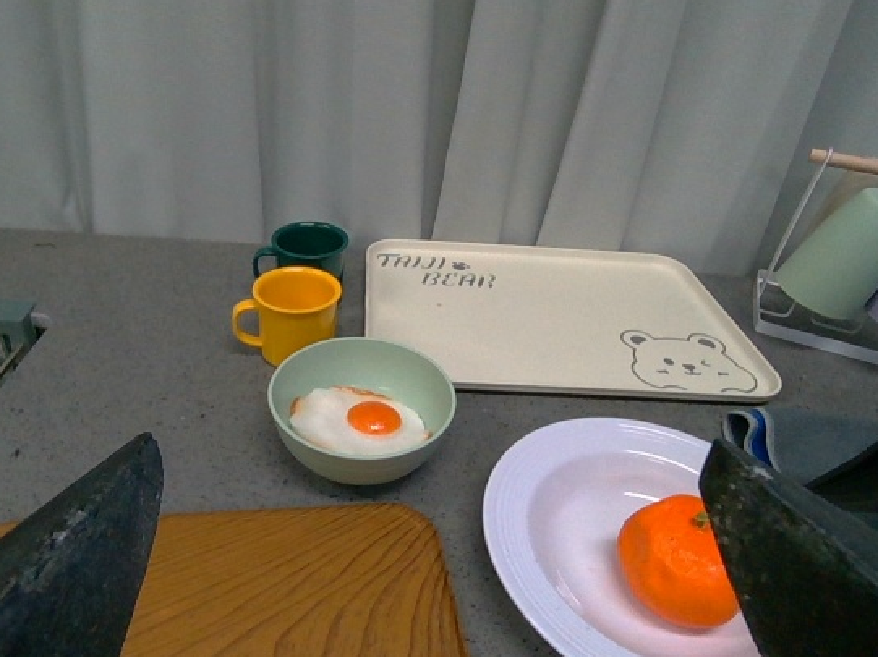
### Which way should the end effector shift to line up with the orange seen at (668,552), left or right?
Right, judging by the image.

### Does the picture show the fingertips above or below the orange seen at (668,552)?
The fingertips appear above the orange seen at (668,552) in the picture.

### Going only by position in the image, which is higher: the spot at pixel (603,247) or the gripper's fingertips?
In the image, the spot at pixel (603,247) appears higher than the gripper's fingertips.

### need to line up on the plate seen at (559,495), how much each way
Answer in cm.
12.3 cm to the right and 24.8 cm down.

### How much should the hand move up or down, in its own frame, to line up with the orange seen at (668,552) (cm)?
21.7 cm down in the wrist view.

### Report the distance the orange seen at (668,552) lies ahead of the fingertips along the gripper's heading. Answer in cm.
Close to 17.3 cm.

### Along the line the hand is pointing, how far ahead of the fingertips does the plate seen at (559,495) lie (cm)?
Roughly 25.1 cm.

